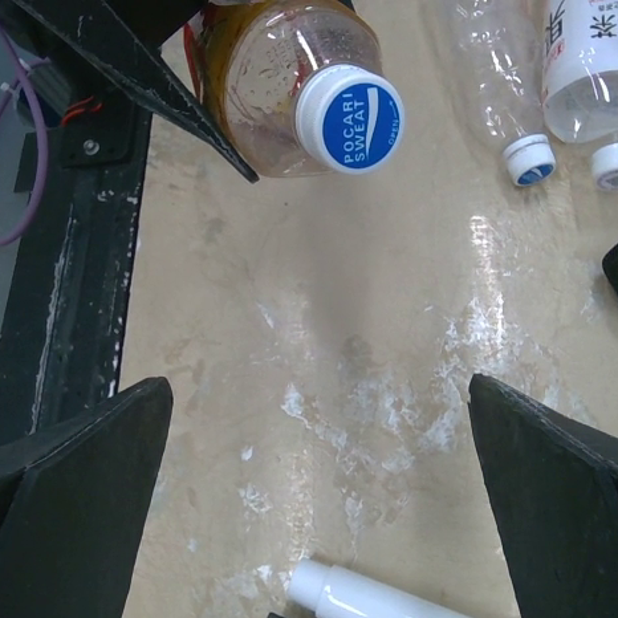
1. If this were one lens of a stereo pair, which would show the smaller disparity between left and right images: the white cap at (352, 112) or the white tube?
the white tube
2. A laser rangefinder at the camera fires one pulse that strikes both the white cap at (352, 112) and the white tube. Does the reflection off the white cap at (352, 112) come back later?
no
